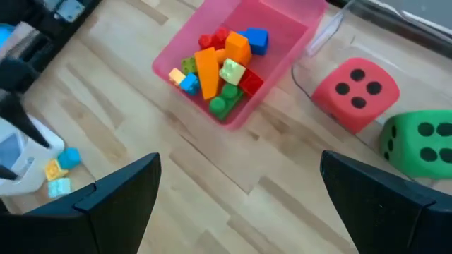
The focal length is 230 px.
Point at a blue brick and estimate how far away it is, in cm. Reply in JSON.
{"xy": [69, 159], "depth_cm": 45.3}
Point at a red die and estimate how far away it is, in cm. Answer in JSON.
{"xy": [357, 92], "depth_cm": 29.2}
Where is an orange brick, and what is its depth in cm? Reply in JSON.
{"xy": [207, 66], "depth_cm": 40.8}
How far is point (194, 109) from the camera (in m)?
0.43
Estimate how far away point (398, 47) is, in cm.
37.1
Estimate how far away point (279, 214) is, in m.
0.36
